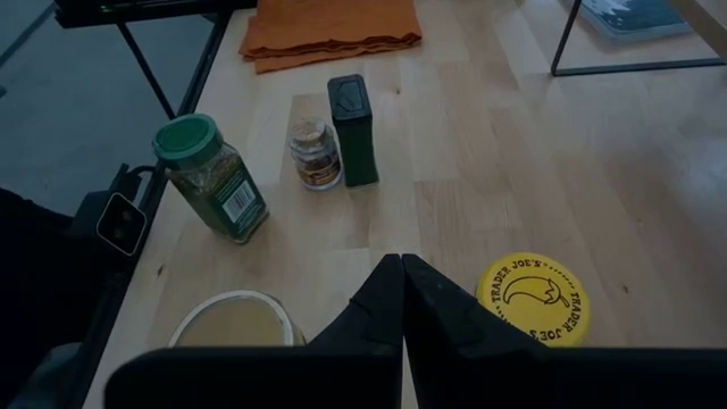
The surface at 30,47 lies at roughly 2402 mm from the camera.
Compared with the surface at 659,318, the surface at 103,108 is farther from the lens by 1667 mm.
Between the surface at 114,124 and the surface at 293,289, the one that comes first in depth is the surface at 293,289.
The surface at 143,192 has a depth from the camera of 364 mm.
The depth of the surface at 642,72 is 408 mm.
Between the surface at 659,318 and the surface at 103,108, the distance is 2376 mm.
